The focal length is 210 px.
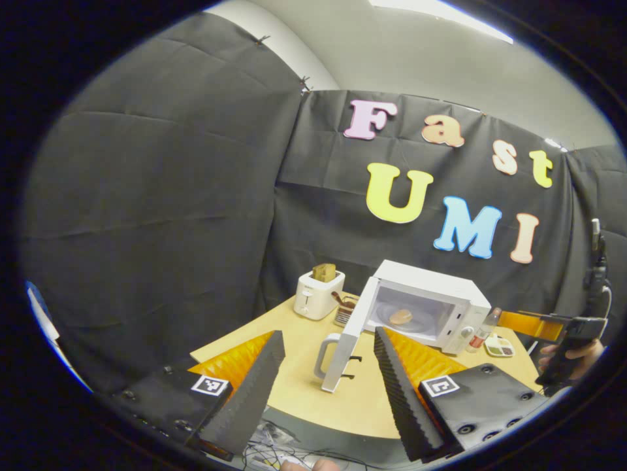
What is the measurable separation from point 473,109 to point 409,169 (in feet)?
2.477

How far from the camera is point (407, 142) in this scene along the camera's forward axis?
1007mm

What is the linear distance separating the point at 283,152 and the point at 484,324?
4.624 feet

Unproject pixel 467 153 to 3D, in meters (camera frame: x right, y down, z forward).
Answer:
(0.888, -0.558, 0.882)

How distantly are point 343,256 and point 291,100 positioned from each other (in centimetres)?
114.5

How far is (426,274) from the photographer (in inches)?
30.31

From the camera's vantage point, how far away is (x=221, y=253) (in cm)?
94.7

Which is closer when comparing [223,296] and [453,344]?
[453,344]

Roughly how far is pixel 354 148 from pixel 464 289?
100.3 cm

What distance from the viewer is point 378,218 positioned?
42.51 inches

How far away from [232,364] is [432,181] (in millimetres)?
1206

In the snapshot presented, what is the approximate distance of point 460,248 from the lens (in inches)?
37.04

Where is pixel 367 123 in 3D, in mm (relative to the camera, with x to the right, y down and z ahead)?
(316, -783, 1086)

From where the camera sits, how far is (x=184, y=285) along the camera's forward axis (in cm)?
77.1

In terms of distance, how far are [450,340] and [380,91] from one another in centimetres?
164.3

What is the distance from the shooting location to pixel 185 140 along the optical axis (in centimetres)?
61.6

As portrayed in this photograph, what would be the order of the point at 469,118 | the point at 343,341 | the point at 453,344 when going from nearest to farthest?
1. the point at 343,341
2. the point at 453,344
3. the point at 469,118

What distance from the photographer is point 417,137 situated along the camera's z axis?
0.983 m

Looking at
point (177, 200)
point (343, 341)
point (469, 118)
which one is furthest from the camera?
point (469, 118)

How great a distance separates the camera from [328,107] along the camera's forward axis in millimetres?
1154

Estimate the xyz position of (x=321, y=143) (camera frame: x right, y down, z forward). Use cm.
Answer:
(3.6, -63.7, 116.4)

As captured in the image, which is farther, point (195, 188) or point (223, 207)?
point (223, 207)

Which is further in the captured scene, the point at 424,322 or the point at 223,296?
the point at 223,296
